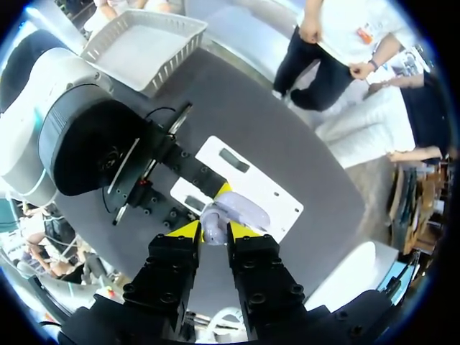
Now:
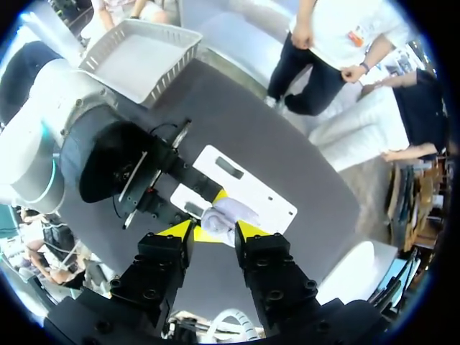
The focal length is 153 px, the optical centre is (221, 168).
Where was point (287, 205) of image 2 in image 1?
[294, 201]
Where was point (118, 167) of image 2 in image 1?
[104, 154]
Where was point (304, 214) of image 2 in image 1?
[309, 211]
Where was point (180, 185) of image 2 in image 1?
[180, 178]
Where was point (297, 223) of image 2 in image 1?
[303, 221]
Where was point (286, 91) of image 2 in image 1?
[292, 86]
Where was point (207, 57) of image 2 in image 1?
[212, 49]
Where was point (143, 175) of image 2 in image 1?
[135, 165]
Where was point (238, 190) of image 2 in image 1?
[243, 184]
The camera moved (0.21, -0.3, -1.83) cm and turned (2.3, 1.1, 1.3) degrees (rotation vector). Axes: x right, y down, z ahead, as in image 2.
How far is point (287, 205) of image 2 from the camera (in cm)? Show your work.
Match in image 1: (294, 201)
Lens distortion: too large to triangulate
Depth by eye ≈ 36.0 cm
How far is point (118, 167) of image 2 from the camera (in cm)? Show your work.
Match in image 1: (104, 154)
Lens distortion: too large to triangulate
Depth by eye ≈ 9.2 cm
